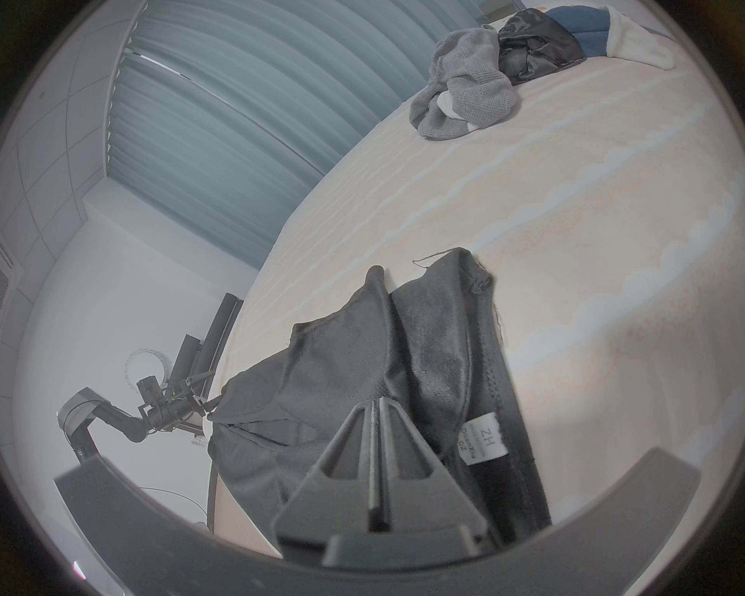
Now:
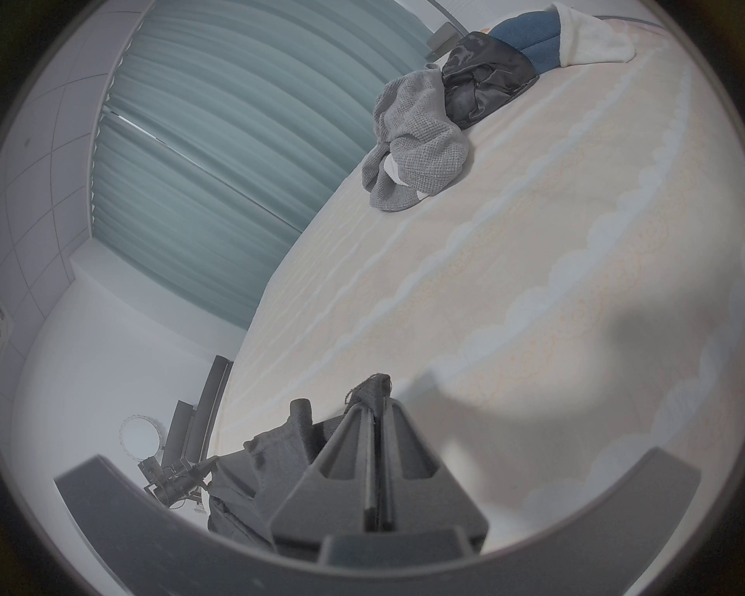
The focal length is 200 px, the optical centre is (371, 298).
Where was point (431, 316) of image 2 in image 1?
[483, 201]
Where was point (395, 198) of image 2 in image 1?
[446, 128]
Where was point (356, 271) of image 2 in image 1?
[402, 184]
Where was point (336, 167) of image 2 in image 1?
[370, 113]
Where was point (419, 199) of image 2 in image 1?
[469, 131]
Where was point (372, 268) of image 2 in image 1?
[421, 179]
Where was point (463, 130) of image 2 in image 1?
[513, 86]
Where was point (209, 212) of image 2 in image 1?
[232, 148]
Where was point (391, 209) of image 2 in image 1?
[440, 137]
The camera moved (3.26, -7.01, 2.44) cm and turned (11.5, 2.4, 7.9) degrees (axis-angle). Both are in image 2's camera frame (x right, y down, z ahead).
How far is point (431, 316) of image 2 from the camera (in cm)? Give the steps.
Match in image 1: (483, 201)
Lens distortion: too large to triangulate
Depth: about 12.9 cm
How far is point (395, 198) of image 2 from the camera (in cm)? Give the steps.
Match in image 1: (446, 128)
Lens distortion: too large to triangulate
Depth: about 24.6 cm
